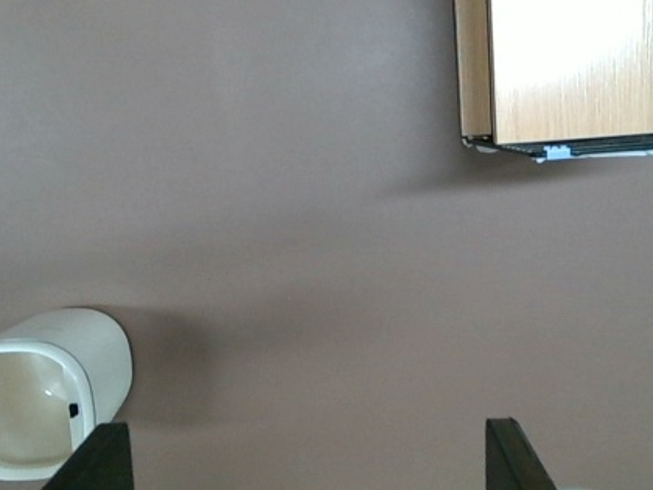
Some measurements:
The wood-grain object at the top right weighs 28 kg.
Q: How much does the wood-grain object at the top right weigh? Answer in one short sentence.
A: It weighs 28 kg.
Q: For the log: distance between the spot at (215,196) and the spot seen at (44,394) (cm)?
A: 27.6
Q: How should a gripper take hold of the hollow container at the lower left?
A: Grip its rim gently
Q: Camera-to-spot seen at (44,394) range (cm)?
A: 65.6
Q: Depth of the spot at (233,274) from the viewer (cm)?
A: 67.2
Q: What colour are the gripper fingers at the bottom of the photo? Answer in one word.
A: Black
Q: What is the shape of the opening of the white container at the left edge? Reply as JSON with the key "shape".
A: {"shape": "rounded rectangle"}
